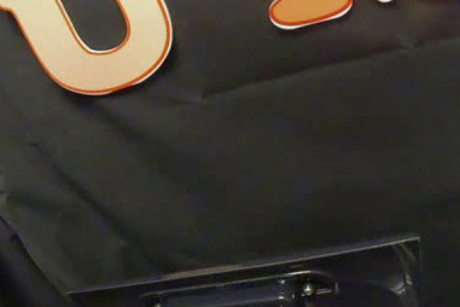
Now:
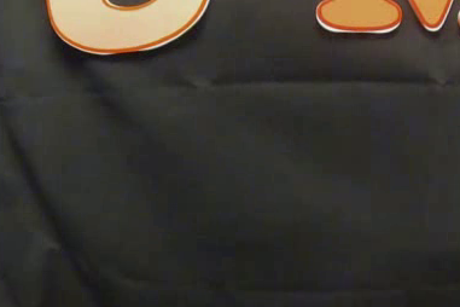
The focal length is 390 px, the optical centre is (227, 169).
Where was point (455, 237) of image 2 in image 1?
out of view
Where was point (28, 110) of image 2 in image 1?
[63, 148]
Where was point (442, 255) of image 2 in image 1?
[455, 197]
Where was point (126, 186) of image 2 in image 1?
[166, 190]
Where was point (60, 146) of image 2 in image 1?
[101, 171]
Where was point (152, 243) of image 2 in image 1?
[203, 229]
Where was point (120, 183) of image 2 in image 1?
[160, 189]
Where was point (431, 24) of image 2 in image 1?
out of view
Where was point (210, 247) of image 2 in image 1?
[250, 223]
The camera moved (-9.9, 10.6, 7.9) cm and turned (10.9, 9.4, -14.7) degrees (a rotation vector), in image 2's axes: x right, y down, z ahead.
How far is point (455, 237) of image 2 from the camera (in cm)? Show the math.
Same point in image 1: out of view, so can't triangulate
Depth ≈ 57.6 cm
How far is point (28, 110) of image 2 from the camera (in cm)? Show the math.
Same point in image 1: (63, 148)
Lens distortion: too large to triangulate
Depth ≈ 61.3 cm
